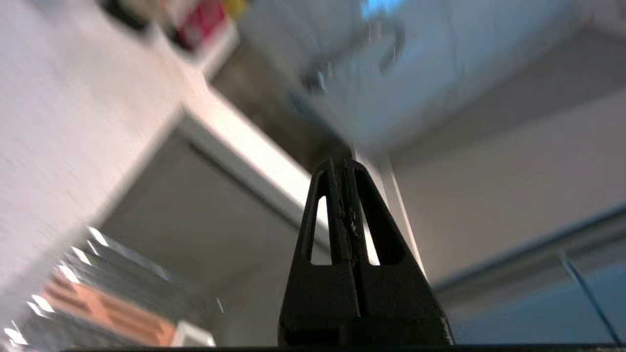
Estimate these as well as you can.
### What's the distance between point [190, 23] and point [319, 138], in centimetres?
60 centimetres

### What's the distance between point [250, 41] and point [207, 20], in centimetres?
41 centimetres

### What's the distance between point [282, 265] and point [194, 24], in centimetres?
52 centimetres

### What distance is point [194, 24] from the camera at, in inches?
19 inches

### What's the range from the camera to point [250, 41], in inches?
34 inches

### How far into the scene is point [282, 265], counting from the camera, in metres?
0.74 metres

